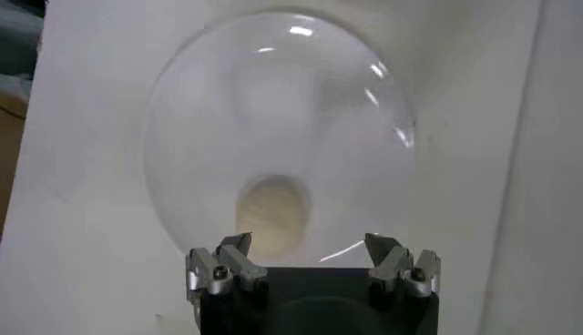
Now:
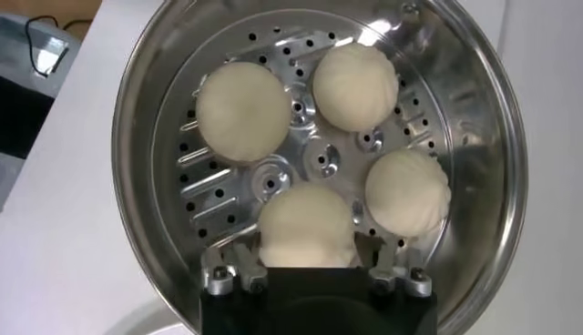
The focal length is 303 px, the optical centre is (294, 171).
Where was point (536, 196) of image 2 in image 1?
out of view
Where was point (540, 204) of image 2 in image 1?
out of view
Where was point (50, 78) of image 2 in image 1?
out of view
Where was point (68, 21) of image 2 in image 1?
out of view
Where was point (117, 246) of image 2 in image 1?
out of view
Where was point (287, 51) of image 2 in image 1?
out of view
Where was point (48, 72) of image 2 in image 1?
out of view
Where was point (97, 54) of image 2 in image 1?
out of view
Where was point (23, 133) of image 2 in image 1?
out of view
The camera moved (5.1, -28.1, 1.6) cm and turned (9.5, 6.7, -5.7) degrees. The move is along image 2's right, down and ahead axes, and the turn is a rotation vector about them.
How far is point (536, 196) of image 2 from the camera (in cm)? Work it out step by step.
In image 1: out of view, so can't triangulate
Depth by eye ≈ 50.9 cm
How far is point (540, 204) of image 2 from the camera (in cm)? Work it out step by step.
In image 1: out of view, so can't triangulate
Depth by eye ≈ 50.9 cm
